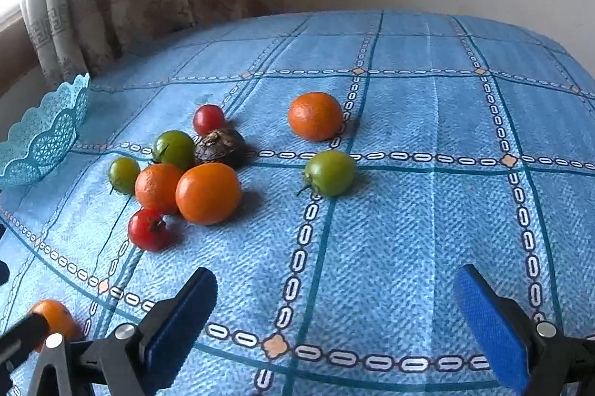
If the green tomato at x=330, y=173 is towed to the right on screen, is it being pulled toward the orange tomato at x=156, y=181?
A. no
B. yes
A
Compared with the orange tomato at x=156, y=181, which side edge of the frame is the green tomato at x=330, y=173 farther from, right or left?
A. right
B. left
B
